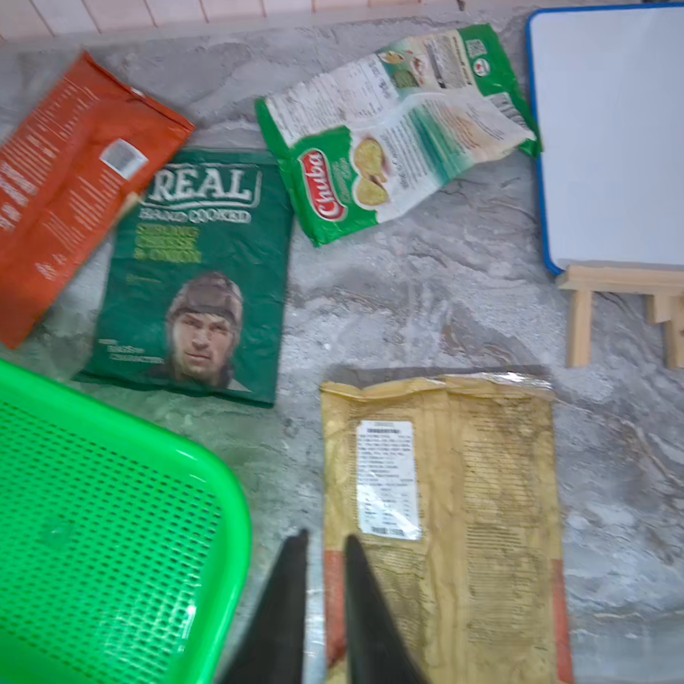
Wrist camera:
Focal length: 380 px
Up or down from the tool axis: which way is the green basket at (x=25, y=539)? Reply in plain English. To aim directly at the green basket at (x=25, y=539), the end effector must shift, in its own frame, down.
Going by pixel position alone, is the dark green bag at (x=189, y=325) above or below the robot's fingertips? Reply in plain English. In the photo, the dark green bag at (x=189, y=325) is above the robot's fingertips.
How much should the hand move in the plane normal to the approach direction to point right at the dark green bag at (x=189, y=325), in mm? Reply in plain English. The alignment correction needed for the dark green bag at (x=189, y=325) in the gripper frame is 139 mm left and 73 mm down.
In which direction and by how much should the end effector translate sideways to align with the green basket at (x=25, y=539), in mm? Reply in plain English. Measured sideways from the fingers, the position of the green basket at (x=25, y=539) is 284 mm left.
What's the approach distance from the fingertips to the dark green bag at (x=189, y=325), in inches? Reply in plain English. Along where the gripper points, the separation between its tips and the dark green bag at (x=189, y=325) is 11.1 in.
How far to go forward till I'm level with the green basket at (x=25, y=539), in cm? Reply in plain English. Ignoring sideways offset, the green basket at (x=25, y=539) is ahead of the fingertips along the approach axis by 17.8 cm.
